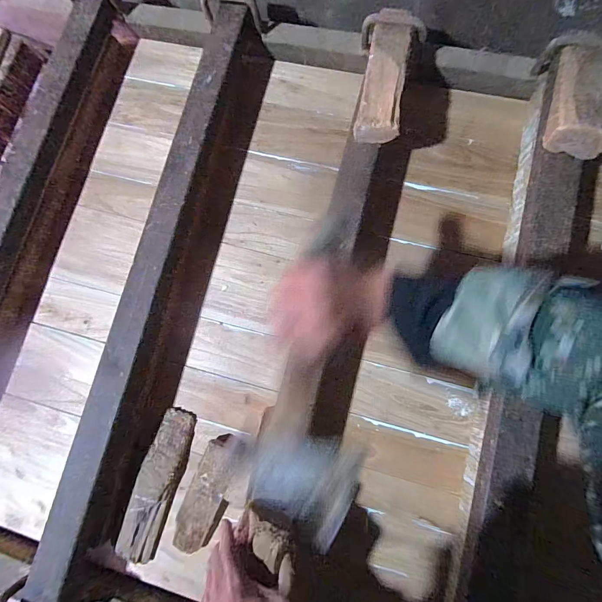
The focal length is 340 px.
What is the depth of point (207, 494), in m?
0.560
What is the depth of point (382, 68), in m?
0.537
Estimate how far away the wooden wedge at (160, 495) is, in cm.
57.8
